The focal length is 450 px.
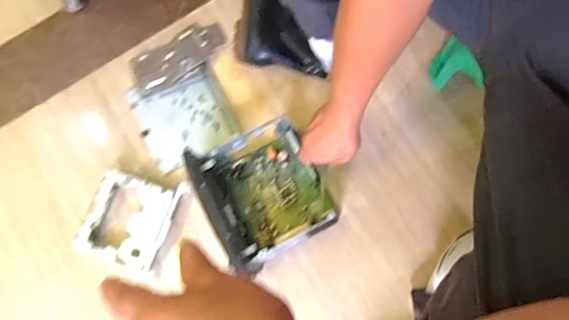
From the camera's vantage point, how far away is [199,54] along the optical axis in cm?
86.4

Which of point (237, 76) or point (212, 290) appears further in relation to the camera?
point (237, 76)

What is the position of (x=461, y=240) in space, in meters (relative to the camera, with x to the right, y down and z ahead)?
(0.279, 0.127, 0.670)

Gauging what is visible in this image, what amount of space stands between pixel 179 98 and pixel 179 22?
0.497 feet

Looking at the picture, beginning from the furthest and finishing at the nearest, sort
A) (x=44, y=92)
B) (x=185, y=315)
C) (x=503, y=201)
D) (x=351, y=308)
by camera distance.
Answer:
1. (x=44, y=92)
2. (x=351, y=308)
3. (x=503, y=201)
4. (x=185, y=315)

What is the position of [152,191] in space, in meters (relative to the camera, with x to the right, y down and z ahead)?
(-0.217, 0.055, 0.812)

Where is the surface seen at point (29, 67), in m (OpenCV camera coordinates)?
(-0.465, -0.172, 0.927)

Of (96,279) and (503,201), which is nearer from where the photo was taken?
(503,201)

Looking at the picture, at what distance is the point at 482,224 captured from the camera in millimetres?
356

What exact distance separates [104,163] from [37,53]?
0.803 ft

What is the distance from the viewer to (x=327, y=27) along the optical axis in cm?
67.7

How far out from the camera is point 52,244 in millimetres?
857

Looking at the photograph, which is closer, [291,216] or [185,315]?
[185,315]

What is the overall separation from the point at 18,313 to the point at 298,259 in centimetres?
45.8

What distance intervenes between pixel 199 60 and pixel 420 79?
1.340 feet

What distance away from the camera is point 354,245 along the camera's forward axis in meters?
0.749

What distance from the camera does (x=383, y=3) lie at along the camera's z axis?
417mm

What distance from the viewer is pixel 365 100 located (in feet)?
1.799

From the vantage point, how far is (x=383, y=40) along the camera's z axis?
46.1 centimetres

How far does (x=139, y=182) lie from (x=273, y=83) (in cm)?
29.2

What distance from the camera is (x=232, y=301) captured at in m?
0.241

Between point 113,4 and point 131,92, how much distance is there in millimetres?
183

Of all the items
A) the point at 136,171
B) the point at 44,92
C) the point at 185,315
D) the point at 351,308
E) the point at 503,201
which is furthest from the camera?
the point at 44,92
